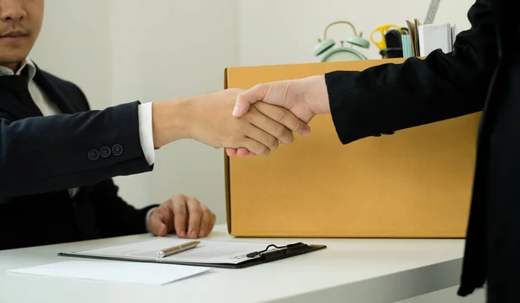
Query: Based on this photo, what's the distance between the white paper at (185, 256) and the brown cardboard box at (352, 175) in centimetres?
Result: 29 centimetres.
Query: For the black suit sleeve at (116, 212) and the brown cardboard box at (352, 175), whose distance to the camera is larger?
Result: The black suit sleeve.
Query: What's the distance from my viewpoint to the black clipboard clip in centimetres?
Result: 116 centimetres.
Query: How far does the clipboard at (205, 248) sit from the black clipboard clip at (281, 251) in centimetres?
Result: 13 centimetres.
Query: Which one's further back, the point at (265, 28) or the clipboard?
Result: The point at (265, 28).
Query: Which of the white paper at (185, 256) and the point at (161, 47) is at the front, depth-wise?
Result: The white paper at (185, 256).
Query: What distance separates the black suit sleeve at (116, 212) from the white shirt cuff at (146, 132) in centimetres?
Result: 45 centimetres.
